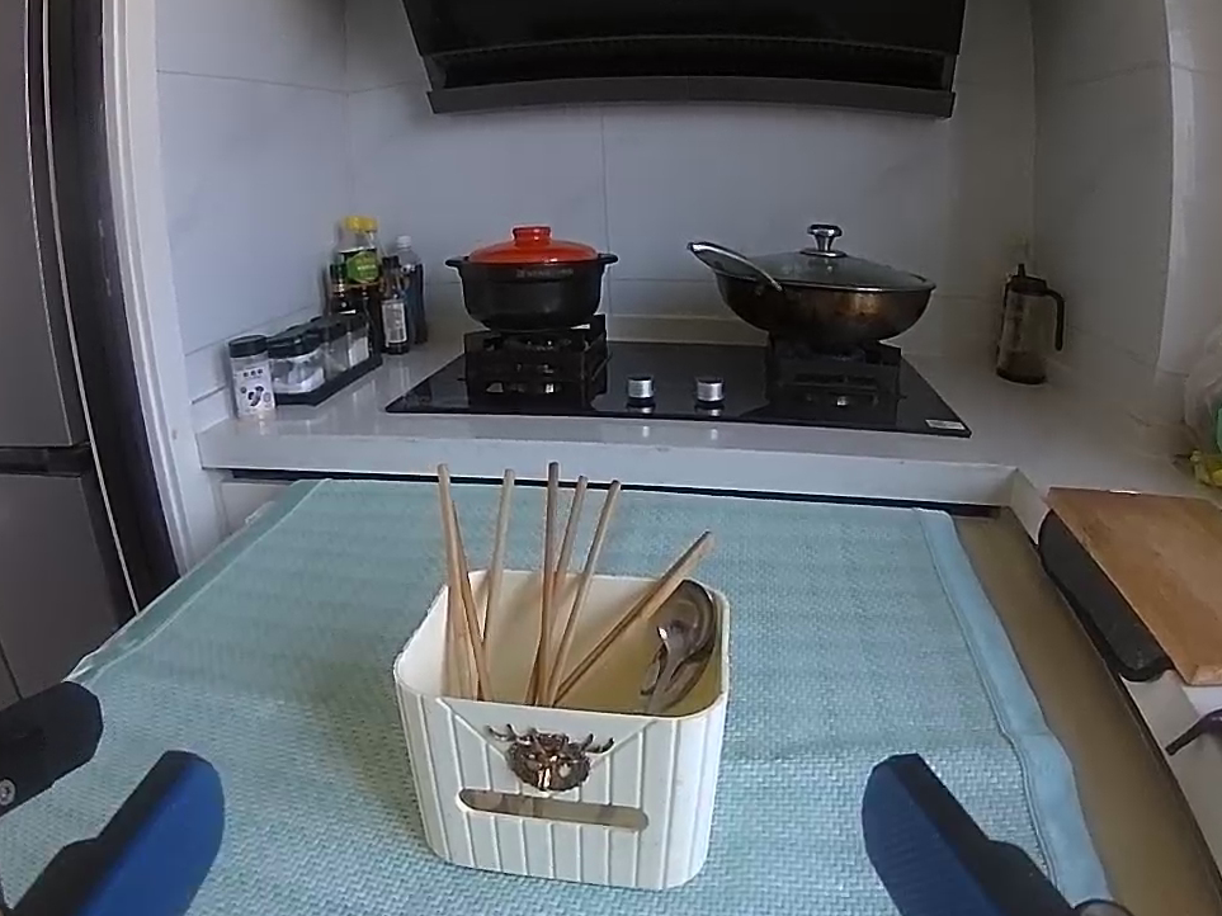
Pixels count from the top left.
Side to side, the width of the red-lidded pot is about 20.3 centimetres.
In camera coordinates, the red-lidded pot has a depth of 105.2 centimetres.
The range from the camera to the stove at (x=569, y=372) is 108.9 centimetres.
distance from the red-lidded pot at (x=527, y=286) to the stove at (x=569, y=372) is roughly 13.6 centimetres
